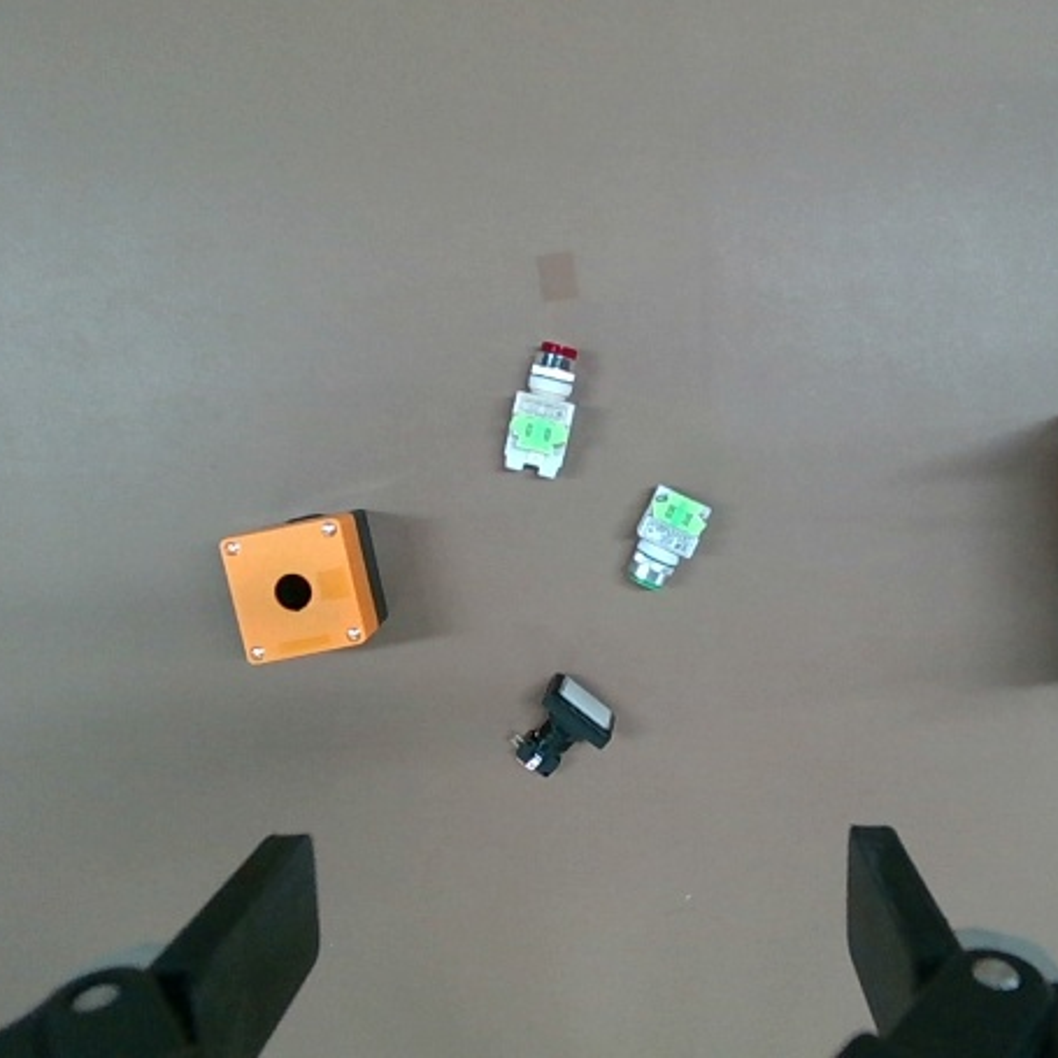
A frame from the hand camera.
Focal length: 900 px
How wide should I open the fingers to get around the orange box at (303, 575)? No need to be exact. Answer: About 8 cm.
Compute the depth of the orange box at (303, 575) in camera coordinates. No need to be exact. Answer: Estimated at 53 cm.
